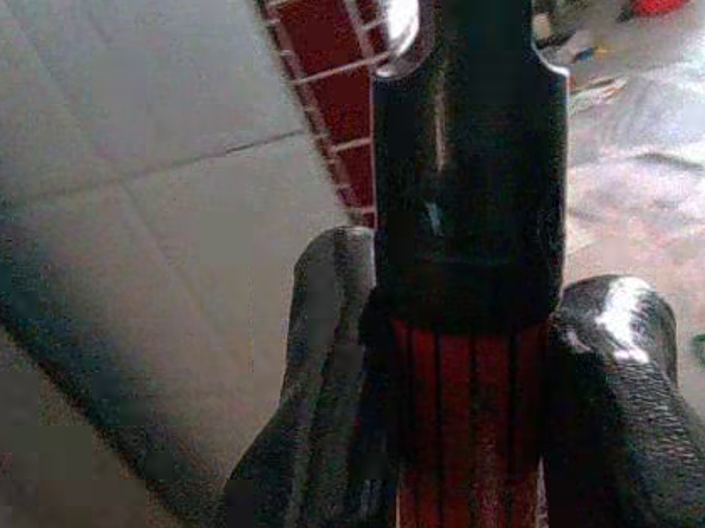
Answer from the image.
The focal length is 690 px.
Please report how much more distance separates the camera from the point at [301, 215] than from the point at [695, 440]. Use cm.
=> 46.6
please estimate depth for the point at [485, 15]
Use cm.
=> 6.4
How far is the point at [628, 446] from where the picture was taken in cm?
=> 6.2
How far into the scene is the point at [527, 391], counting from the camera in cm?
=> 8.0
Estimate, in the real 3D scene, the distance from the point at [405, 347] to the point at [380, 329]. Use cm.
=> 0.4
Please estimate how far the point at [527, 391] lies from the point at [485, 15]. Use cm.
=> 4.3
